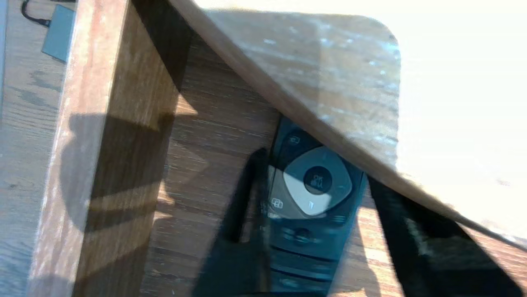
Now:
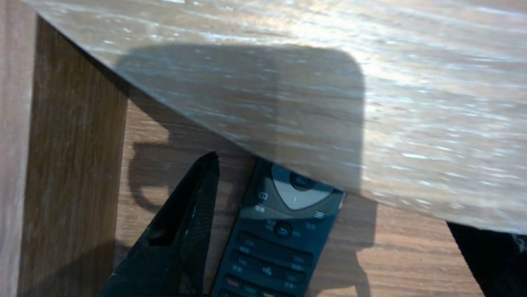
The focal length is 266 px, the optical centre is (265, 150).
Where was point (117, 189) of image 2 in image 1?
[158, 187]
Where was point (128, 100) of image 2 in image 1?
[179, 95]
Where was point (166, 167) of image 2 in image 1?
[211, 170]
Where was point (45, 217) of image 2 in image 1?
[102, 219]
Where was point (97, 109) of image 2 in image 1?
[156, 104]
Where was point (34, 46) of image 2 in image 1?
[121, 33]
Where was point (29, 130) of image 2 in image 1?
[104, 125]
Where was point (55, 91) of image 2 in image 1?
[129, 84]
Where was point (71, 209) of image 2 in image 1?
[122, 210]
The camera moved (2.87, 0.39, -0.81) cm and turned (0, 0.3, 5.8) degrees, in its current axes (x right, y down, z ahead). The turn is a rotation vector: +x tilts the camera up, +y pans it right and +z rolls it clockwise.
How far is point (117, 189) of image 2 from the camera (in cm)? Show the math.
Same point in image 1: (158, 187)
Lens distortion: small
With the camera's turn undone = (158, 187) rotated by (0, -0.3, -5.8) degrees = (161, 198)
Disparity in x = 161 - 117 = 44 px
Pixels from centre = 161 - 265 = -104 px
Depth = (focal length * move right - pixels from centre * move ahead) / disparity = (266 * 2.87 - (-104) * (-0.81)) / 44 = (763.42 - 84.24) / 44 = 679.18 / 44 = 15.4 cm
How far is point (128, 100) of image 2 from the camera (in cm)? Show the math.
Same point in image 1: (179, 95)
Lens distortion: small
With the camera's turn undone = (179, 95) rotated by (0, -0.3, -5.8) degrees = (172, 104)
Disparity in x = 172 - 128 = 44 px
Pixels from centre = 172 - 265 = -93 px
Depth = (focal length * move right - pixels from centre * move ahead) / disparity = (266 * 2.87 - (-93) * (-0.81)) / 44 = (763.42 - 75.33) / 44 = 688.09 / 44 = 15.6 cm
